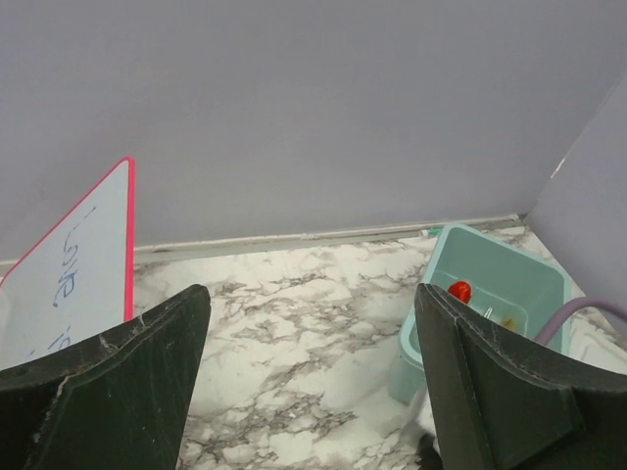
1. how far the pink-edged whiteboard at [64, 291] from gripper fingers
Looks like 0.434 m.
